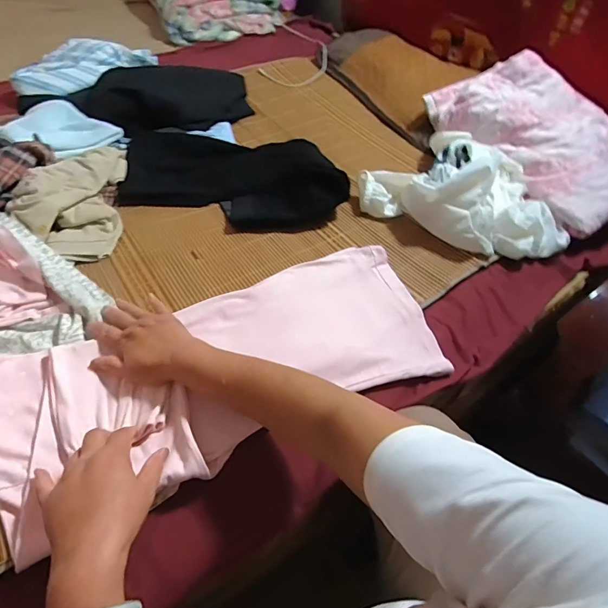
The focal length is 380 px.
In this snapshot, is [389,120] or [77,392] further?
[389,120]

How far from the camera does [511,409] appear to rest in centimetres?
67.4

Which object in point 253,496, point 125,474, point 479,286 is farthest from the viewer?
point 479,286

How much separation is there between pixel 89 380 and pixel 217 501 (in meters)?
0.228

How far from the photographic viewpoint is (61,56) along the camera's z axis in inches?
37.99

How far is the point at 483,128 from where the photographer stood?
2.759 feet

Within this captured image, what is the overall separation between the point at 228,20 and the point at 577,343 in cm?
140.8

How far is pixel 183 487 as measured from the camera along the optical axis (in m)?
0.425

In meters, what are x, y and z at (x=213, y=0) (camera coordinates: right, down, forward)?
(-0.299, -0.999, 1.244)

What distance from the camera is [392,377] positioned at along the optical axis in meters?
0.528

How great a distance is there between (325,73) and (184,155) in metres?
0.632

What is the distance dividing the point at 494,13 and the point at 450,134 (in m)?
0.509

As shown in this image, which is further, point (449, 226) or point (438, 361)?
point (449, 226)

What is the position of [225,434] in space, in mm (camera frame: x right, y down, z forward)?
(-96, 158, 458)

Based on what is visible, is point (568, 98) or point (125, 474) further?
point (568, 98)

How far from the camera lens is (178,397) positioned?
0.478 meters

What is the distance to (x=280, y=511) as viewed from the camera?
43.4 centimetres

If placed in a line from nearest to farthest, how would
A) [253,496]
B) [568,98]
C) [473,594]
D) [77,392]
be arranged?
[473,594] < [253,496] < [77,392] < [568,98]

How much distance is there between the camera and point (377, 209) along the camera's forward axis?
29.87 inches

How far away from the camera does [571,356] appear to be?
66.8cm

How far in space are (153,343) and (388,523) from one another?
0.341 meters

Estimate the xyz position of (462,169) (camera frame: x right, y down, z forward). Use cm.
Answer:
(29.1, -24.7, 69.4)

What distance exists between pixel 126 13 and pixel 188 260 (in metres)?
1.310
